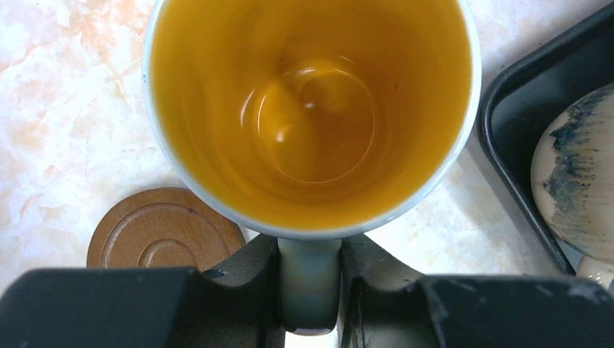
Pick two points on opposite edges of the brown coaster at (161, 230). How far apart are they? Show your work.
Physical span ≈ 9.6 cm
Opposite edges: (97, 226), (239, 230)
Apparent span = √((239 - 97)² + (230 - 226)²) = 142 px
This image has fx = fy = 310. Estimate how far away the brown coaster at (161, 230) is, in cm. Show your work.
Depth = focal length × physical span / apparent span = 310 × 9.6 / 142 = 21.0 cm
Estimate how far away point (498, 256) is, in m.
0.207
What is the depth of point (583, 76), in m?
0.199
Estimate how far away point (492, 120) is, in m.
0.203
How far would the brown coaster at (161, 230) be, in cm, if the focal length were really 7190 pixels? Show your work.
Depth = focal length × physical span / apparent span = 7190 × 9.6 / 142 = 486.1 cm
